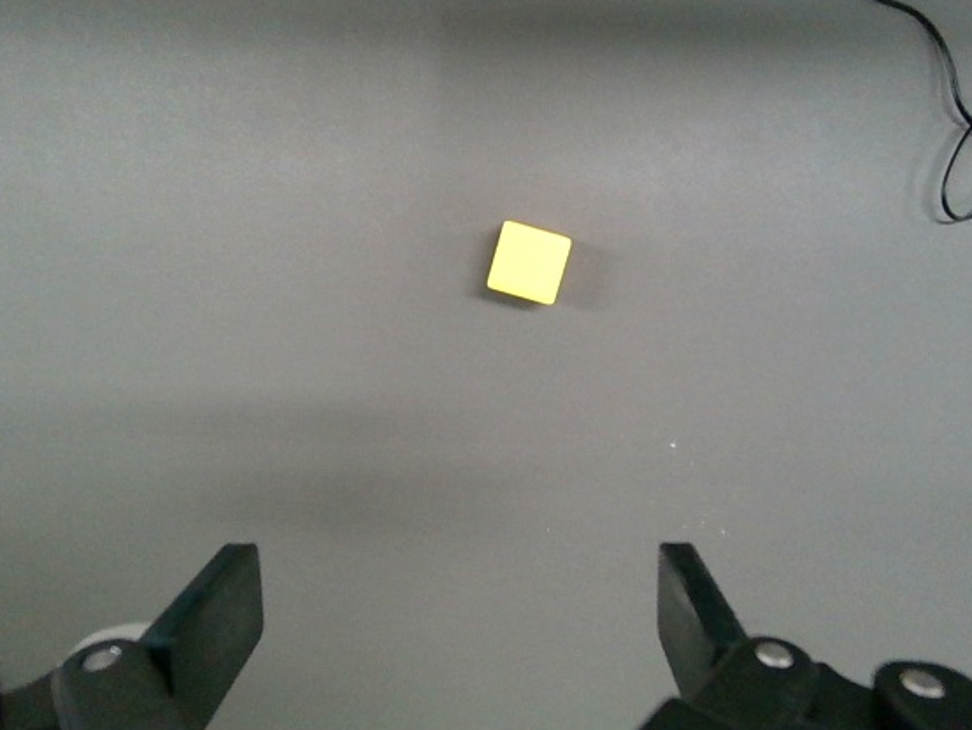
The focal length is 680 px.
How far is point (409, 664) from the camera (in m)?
0.59
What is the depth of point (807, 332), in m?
0.54
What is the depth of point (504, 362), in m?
0.55
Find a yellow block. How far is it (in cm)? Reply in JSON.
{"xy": [530, 255], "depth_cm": 48.4}
